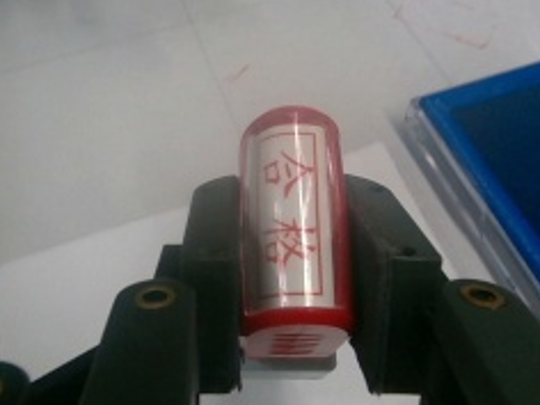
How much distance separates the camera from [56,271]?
168mm

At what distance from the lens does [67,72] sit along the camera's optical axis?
0.709 ft

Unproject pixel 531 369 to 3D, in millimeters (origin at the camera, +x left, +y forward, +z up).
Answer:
(-29, 58, -19)

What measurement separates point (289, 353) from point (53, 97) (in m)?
0.168

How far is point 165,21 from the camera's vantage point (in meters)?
0.231

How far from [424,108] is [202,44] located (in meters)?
0.103

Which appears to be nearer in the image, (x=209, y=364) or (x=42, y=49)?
(x=209, y=364)

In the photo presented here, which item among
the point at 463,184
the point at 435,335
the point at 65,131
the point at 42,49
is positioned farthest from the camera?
the point at 42,49

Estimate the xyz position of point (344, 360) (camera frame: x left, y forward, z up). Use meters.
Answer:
(-0.023, 0.155, -0.048)

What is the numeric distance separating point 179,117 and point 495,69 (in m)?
0.136

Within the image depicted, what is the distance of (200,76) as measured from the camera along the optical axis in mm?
214

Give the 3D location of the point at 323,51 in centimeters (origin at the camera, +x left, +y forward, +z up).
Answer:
(-2.4, 22.2, 6.8)

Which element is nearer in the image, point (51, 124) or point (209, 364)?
point (209, 364)

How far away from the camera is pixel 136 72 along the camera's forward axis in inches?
8.50

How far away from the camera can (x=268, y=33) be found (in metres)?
0.227

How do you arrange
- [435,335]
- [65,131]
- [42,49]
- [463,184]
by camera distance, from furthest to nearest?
[42,49] > [65,131] > [463,184] > [435,335]

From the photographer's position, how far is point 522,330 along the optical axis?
64 mm

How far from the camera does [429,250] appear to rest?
7.7 cm

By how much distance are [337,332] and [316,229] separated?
1.8 centimetres

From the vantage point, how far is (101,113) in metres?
0.205

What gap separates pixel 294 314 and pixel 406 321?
0.057ft

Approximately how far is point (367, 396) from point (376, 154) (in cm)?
8.6

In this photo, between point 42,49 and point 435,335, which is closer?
point 435,335
